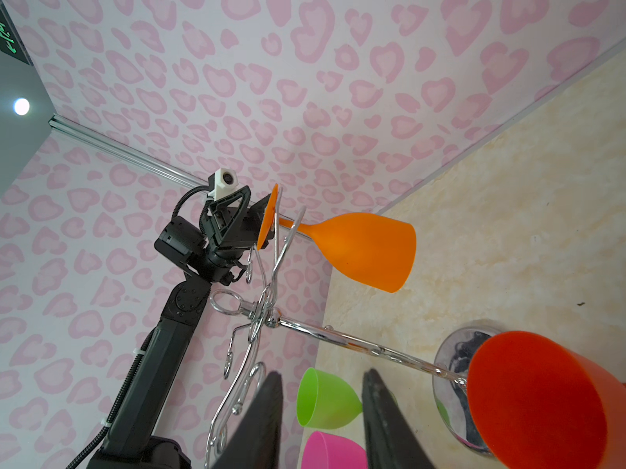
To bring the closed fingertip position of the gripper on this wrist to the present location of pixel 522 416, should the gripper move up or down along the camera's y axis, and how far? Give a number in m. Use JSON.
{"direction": "down", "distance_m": 0.079}

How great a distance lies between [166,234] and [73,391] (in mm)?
529

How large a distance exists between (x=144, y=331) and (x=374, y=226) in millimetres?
750

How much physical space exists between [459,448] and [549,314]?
20.5 centimetres

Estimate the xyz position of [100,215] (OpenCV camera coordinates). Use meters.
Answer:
(-0.621, -0.051, 0.785)

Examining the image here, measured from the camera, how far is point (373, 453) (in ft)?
0.235

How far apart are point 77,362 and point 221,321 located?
344 millimetres

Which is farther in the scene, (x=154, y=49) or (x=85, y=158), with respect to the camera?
(x=85, y=158)

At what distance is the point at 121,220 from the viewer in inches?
31.58

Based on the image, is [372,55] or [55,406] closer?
[372,55]

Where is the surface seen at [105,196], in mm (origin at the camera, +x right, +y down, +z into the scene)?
(-620, -107, 804)

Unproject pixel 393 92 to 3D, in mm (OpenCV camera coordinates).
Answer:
(153, -253, 499)

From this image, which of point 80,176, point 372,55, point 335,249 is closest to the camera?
point 335,249

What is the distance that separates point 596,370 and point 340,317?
0.639 meters

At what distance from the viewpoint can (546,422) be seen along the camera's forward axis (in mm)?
195

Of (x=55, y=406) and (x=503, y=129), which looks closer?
(x=503, y=129)

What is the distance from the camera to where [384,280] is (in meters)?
0.291

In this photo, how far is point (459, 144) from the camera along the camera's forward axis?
1.813ft

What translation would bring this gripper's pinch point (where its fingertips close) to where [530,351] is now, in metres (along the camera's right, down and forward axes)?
(0.160, 0.030, 0.096)

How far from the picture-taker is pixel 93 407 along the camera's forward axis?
65.5 cm

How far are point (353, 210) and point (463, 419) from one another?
0.589m

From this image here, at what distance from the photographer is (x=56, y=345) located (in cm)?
66.4

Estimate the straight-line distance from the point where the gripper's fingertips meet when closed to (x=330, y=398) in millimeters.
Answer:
377

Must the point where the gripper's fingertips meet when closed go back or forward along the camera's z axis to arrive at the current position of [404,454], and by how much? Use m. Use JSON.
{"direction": "back", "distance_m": 0.035}

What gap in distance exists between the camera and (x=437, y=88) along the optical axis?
47.1 centimetres

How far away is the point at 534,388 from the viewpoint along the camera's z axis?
20.0cm

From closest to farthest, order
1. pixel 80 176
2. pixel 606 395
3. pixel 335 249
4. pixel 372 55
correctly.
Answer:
pixel 606 395 < pixel 335 249 < pixel 372 55 < pixel 80 176
